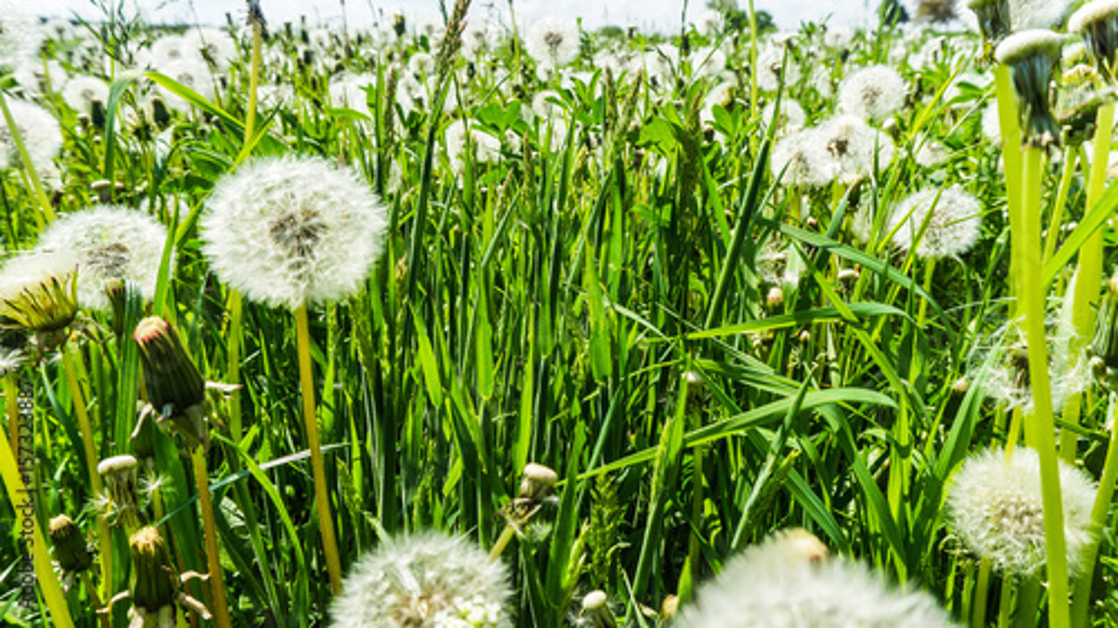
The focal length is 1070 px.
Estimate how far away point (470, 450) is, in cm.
26.8
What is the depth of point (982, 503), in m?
0.247
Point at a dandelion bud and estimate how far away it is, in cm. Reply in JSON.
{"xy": [173, 378], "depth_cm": 22.8}
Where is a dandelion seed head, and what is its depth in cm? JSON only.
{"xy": [806, 593], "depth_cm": 16.7}
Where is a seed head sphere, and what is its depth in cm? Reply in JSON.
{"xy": [294, 231], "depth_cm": 27.3}
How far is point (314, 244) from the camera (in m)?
0.270
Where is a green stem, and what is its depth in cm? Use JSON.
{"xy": [316, 450], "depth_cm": 25.1}
